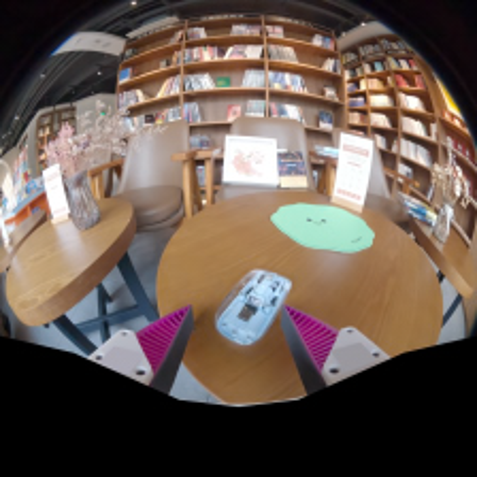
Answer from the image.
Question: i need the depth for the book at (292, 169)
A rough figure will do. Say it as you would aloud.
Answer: Ninety-four centimetres.

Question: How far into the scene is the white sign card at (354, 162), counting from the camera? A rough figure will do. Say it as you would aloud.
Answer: Forty-two centimetres.

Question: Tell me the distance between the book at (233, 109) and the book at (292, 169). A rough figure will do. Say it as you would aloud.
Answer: One hundred thirty-eight centimetres.

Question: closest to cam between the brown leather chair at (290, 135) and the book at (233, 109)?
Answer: The brown leather chair.

